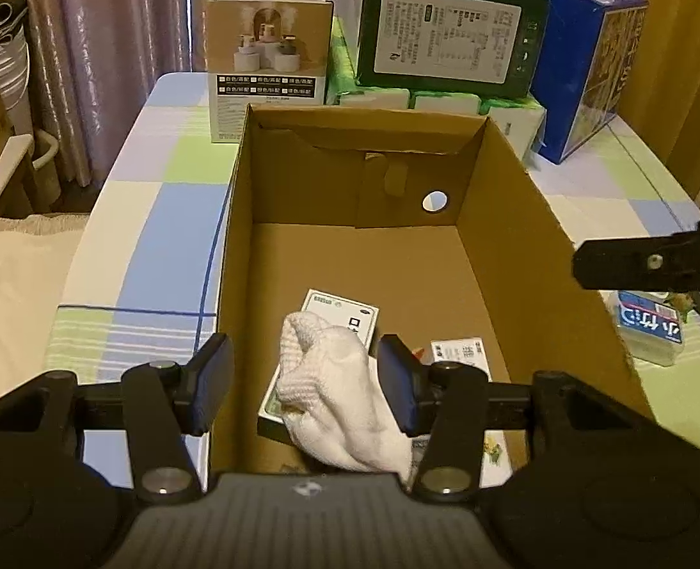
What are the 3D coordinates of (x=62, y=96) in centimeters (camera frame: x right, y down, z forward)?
(-96.0, -61.1, 129.5)

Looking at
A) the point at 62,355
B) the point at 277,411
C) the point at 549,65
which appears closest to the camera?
the point at 277,411

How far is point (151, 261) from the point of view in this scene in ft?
1.332

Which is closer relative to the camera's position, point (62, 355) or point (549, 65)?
point (62, 355)

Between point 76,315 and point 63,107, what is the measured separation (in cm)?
136.8

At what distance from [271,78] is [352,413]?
0.381 m

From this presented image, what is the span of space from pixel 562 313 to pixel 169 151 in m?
0.452

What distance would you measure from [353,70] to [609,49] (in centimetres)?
35.9

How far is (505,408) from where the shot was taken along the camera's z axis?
0.317 feet

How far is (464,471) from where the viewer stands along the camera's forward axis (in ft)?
0.219

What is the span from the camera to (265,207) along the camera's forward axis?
440 mm

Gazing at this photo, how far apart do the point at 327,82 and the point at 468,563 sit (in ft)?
1.734

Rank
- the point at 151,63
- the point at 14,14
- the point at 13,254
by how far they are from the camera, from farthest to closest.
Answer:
the point at 151,63 > the point at 14,14 > the point at 13,254

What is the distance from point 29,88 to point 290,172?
138.7 cm

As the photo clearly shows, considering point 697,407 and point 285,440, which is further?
point 697,407

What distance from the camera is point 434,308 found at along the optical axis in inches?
16.14

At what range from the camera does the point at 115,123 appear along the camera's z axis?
4.826 feet

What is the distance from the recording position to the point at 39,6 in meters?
1.052

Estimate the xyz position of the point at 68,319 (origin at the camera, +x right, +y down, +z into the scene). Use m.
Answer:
(-0.234, 0.035, 0.352)

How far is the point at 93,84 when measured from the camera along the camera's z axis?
133.0 cm

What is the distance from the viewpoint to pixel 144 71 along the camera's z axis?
1.361 meters

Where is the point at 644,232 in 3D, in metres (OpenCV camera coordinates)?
(0.375, -0.054, 0.521)
